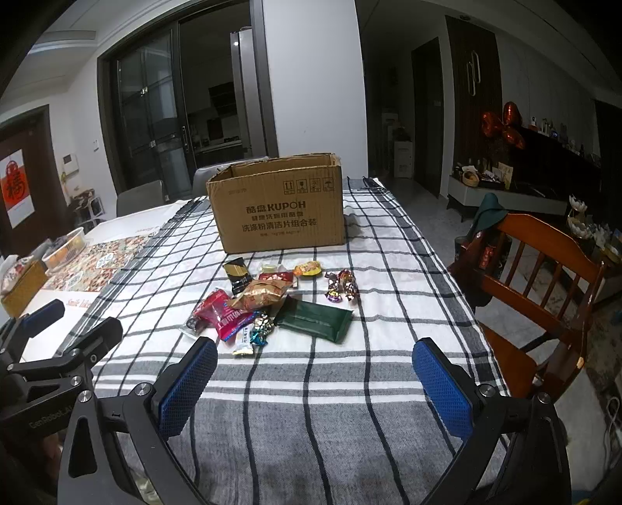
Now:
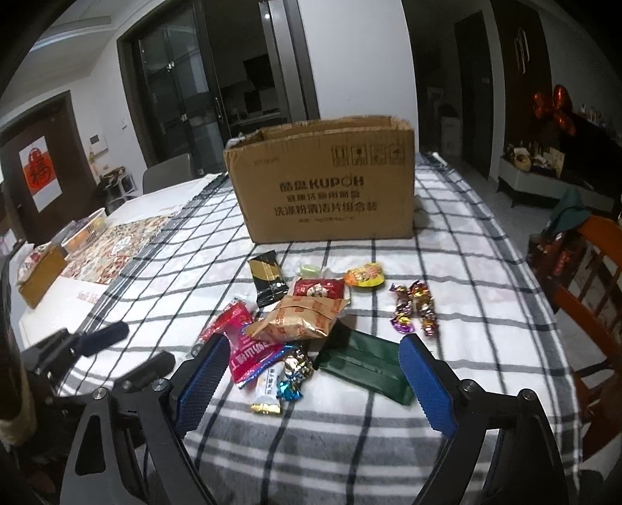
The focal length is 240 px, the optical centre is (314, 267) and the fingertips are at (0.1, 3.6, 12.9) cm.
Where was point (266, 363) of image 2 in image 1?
[242, 324]
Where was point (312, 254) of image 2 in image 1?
[270, 259]
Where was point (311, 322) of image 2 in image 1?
[271, 290]
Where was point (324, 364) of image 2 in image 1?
[280, 321]
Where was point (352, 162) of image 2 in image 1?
[297, 191]
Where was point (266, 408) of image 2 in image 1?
[244, 351]
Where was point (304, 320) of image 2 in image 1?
[267, 289]
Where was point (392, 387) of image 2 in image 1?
[327, 331]
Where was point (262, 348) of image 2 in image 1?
[239, 314]
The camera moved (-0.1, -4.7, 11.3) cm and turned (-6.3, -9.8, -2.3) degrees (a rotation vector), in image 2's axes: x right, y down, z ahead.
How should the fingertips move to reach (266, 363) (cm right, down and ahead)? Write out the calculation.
Same point in image 1: (242, 324)
Lens distortion: small
Corrected for the turn = (242, 324) rotated by (6.3, 9.8, 2.3) degrees = (284, 293)
Parallax in y = 293 - 363 = -70 px
Pixels from centre = 293 - 267 = 26 px
Depth = (focal length * move down - pixels from centre * move ahead) / parallax = (240 * (-4.7) - 26 * 11.3) / (-70) = (-1128 - 293.8) / (-70) = -1421.8 / (-70) = 20.3 cm
Right of the camera ~ -4.4 cm
Down from the camera ~ 8.7 cm
From the fingertips = (right, down, depth) - fingertips = (-4.4, 8.7, 20.3) - (0.1, 3.6, 12.9) = (-4.5, 5.1, 7.4) cm
If I closed now, would that point be between the fingertips? no
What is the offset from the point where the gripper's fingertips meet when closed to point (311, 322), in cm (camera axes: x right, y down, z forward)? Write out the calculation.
Same point in image 1: (271, 290)
Lens distortion: small
Corrected for the turn = (271, 290) rotated by (6.3, 9.8, 2.3) degrees = (312, 262)
Parallax in y = 262 - 322 = -60 px
Pixels from centre = 262 - 267 = -5 px
Depth = (focal length * move down - pixels from centre * move ahead) / parallax = (240 * (-4.7) - (-5) * 11.3) / (-60) = (-1128 - (-56.5)) / (-60) = -1071.5 / (-60) = 17.9 cm
Right of the camera = (x - centre x) * depth / focal length = (311 - 314) * 17.9 / 240 = -0.2 cm
Down from the camera = (y - centre y) * depth / focal length = (322 - 267) * 17.9 / 240 = 4.1 cm
From the fingertips = (right, down, depth) - fingertips = (-0.2, 4.1, 17.9) - (0.1, 3.6, 12.9) = (-0.3, 0.5, 5.0) cm
If I closed now, would that point be between the fingertips? no
